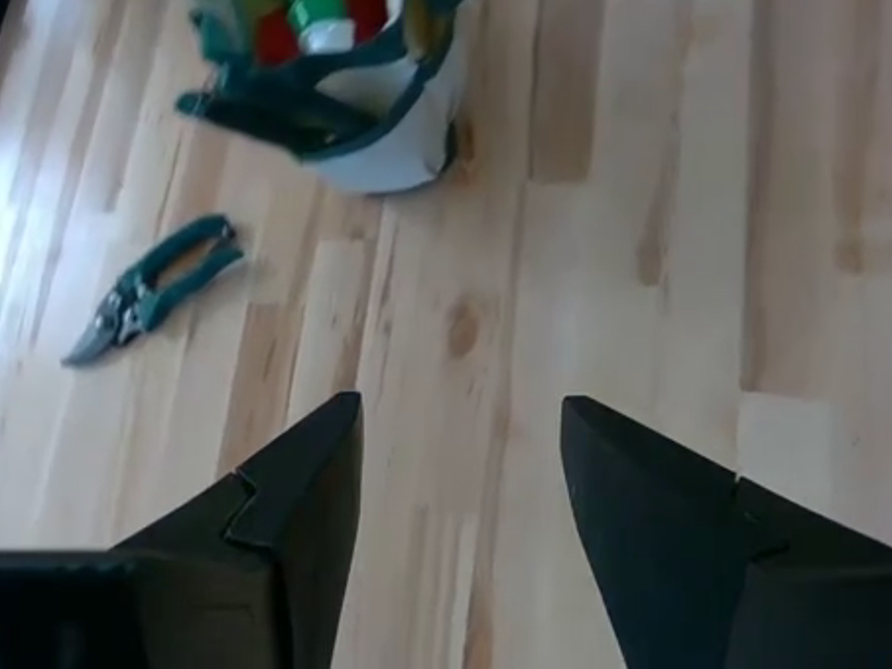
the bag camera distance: 0.319 m
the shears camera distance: 0.455 m
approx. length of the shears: 0.161 m
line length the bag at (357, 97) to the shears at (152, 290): 0.226 m
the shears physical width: 0.046 m
